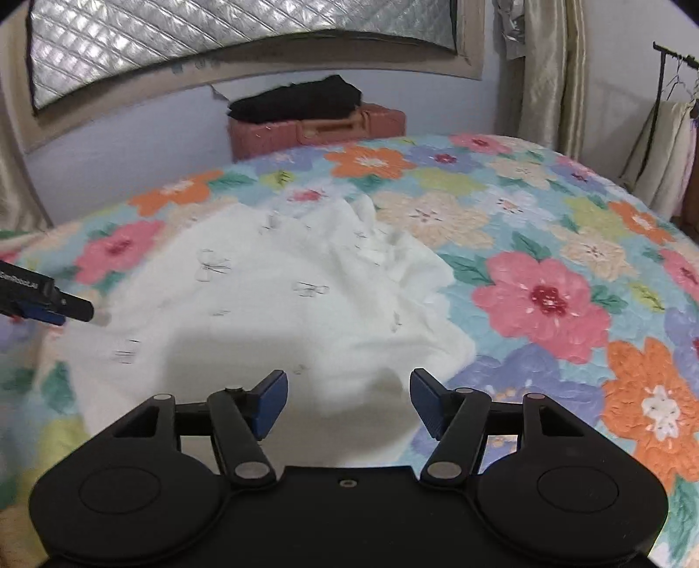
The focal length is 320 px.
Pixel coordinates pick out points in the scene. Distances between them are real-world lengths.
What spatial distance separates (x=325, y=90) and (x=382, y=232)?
585 mm

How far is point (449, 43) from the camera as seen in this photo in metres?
0.857

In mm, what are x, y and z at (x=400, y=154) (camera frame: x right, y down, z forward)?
(108, -301, 603)

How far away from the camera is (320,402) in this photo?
0.661 ft

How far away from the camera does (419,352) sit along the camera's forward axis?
0.229 metres

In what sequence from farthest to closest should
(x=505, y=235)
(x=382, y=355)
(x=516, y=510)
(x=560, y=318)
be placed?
(x=505, y=235)
(x=560, y=318)
(x=382, y=355)
(x=516, y=510)

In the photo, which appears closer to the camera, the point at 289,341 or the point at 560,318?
the point at 289,341

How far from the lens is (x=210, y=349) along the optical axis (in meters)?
0.236

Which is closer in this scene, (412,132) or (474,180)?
(474,180)

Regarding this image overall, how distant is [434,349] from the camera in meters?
0.232

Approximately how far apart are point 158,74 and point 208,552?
3.391 feet

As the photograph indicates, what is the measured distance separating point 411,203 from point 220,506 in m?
0.440

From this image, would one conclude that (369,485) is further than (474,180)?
No

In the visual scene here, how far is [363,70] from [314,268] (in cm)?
93.9

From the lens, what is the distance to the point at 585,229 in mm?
407

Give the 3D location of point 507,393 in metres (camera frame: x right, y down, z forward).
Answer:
(0.119, 0.066, 0.214)

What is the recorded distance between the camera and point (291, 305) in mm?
259

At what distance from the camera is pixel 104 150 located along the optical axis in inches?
26.74

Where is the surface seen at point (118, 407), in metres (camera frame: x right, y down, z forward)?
(-0.170, 0.077, 0.190)

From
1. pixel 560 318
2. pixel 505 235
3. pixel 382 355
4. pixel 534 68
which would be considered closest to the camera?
pixel 382 355

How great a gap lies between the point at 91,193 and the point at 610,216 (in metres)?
1.319

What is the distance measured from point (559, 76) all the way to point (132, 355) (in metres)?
1.419

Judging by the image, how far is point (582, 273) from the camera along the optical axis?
1.060 feet
